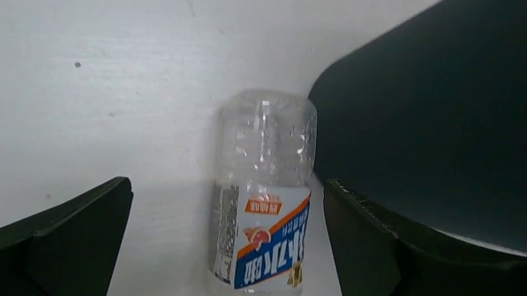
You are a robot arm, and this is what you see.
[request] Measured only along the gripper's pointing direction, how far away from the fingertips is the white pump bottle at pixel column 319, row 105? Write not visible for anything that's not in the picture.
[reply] not visible
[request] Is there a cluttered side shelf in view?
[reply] No.
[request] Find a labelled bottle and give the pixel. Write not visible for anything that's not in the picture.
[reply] column 260, row 241
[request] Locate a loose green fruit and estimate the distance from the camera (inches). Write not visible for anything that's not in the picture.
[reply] not visible
